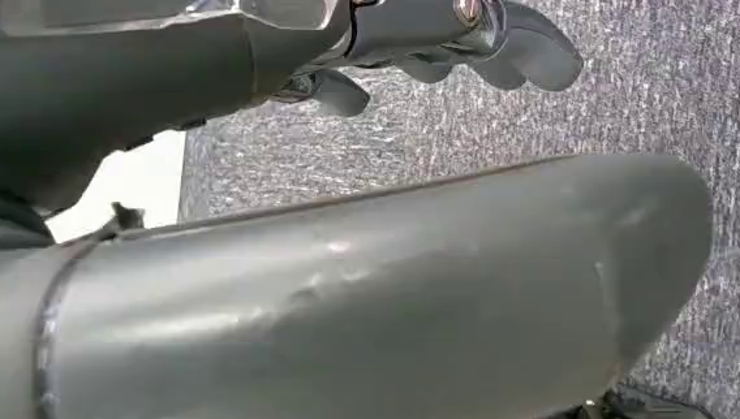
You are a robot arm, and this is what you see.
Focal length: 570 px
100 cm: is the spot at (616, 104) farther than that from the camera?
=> no
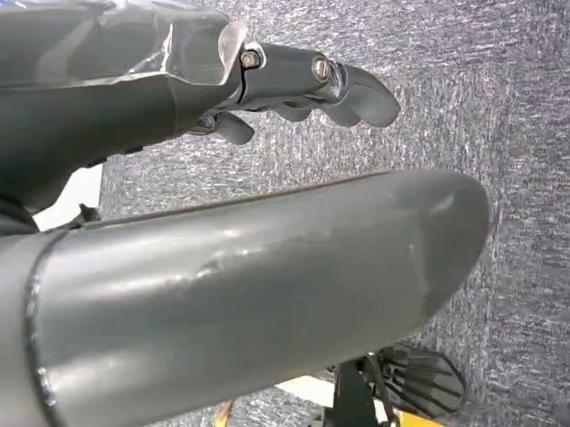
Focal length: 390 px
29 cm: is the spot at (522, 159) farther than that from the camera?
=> yes
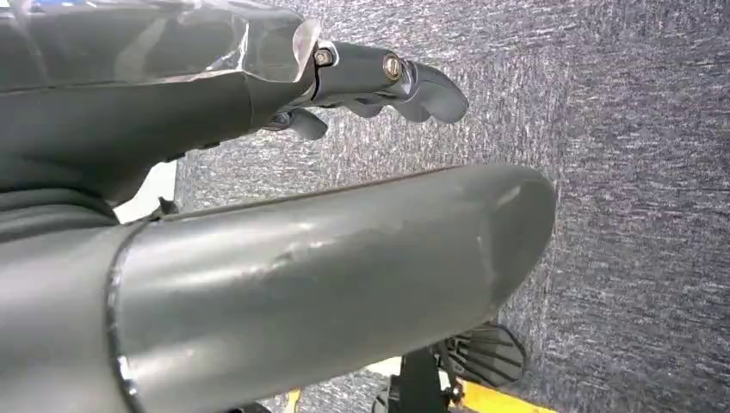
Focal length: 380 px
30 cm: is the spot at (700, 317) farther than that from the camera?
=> yes
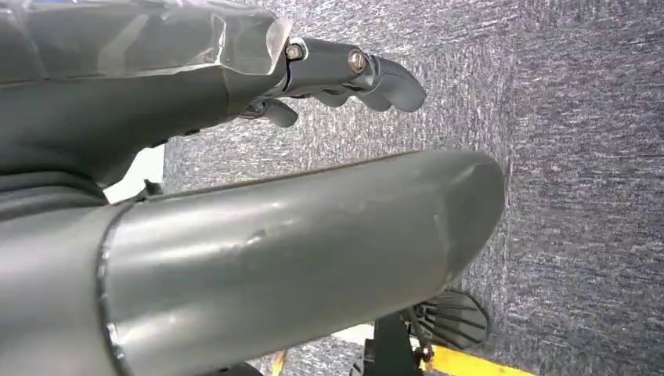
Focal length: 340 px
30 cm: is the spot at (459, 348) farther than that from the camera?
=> yes
